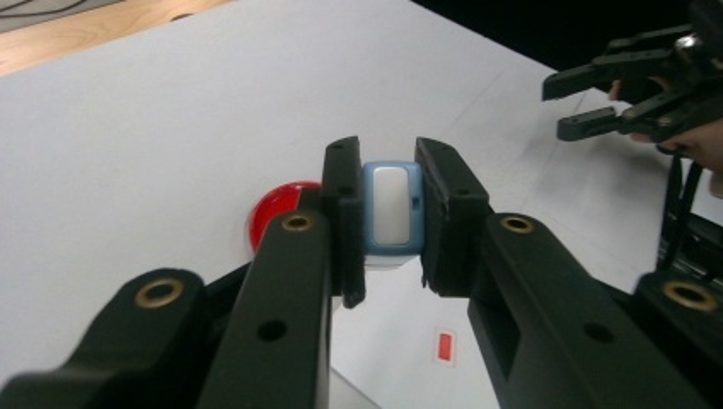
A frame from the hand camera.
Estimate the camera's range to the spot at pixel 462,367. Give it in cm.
21.4 centimetres.
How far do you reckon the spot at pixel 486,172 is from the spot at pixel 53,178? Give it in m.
0.321 metres.
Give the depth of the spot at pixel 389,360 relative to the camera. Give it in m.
0.208 metres.
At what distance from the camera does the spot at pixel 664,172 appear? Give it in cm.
36.8 centimetres.
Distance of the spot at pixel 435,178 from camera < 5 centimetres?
Nope.
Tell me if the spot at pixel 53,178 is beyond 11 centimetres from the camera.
Yep.
